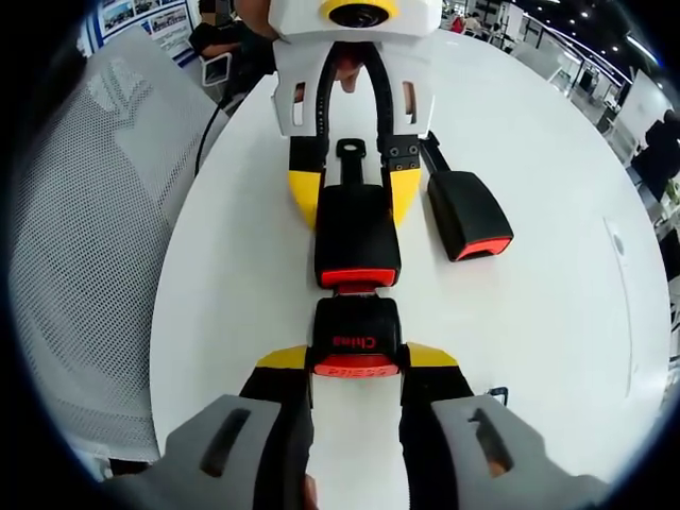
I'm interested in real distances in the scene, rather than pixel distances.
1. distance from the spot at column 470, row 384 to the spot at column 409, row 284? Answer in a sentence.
From the spot at column 470, row 384 to the spot at column 409, row 284 it is 8.5 centimetres.
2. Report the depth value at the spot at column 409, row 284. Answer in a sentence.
The spot at column 409, row 284 is at a depth of 15.0 centimetres.
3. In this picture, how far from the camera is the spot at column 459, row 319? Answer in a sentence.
From where the picture was taken, the spot at column 459, row 319 is about 13.8 centimetres away.
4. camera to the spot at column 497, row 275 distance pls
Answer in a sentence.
The camera sees the spot at column 497, row 275 at a depth of 15.0 centimetres.
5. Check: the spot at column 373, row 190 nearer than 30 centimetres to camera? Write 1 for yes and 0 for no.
1
